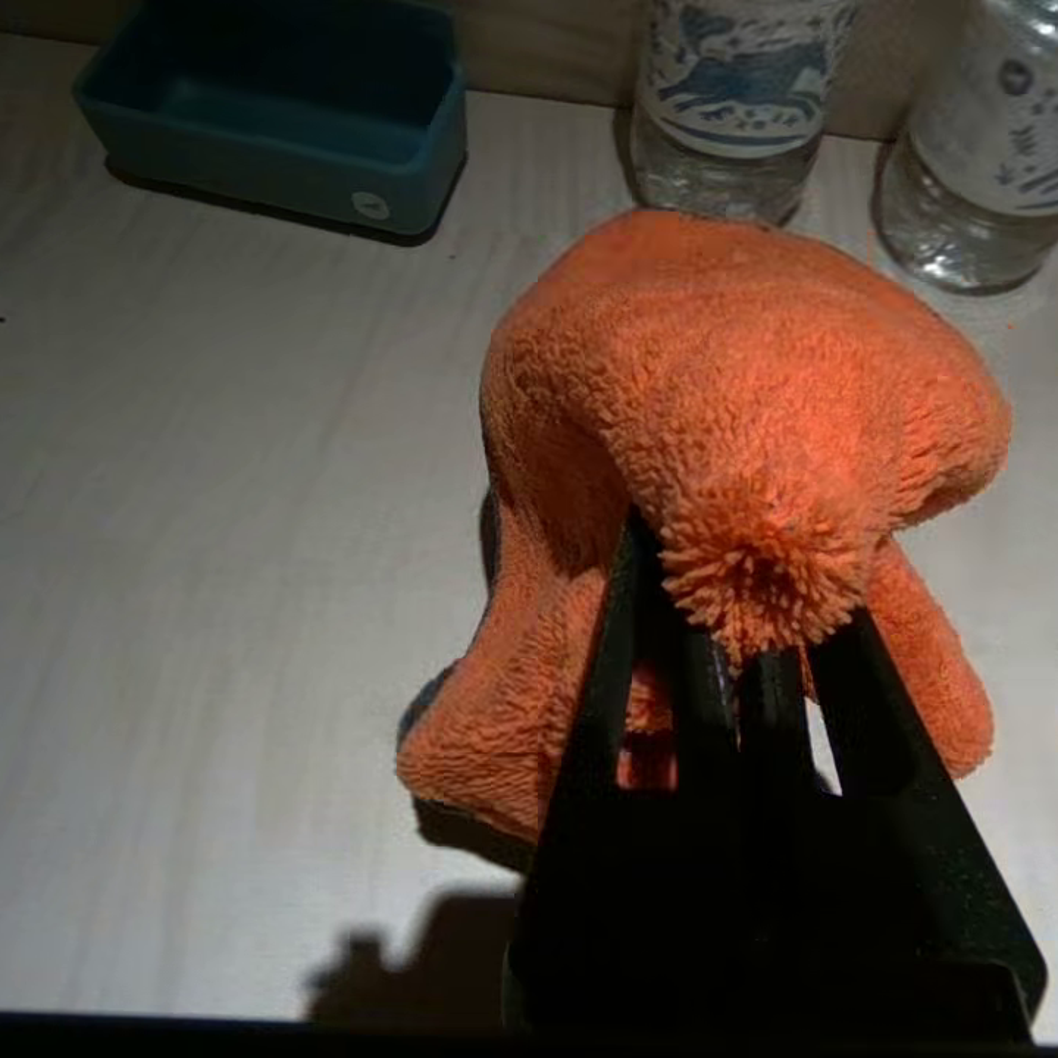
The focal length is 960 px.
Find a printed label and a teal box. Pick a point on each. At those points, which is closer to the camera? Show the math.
Printed label: at (739, 68), depth ≈ 26.8 cm
Teal box: at (282, 105), depth ≈ 33.3 cm
Comparison: 26.8 < 33.3
Closer: printed label
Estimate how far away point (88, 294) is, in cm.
30.8
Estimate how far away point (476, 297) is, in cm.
31.6
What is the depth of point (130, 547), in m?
0.27
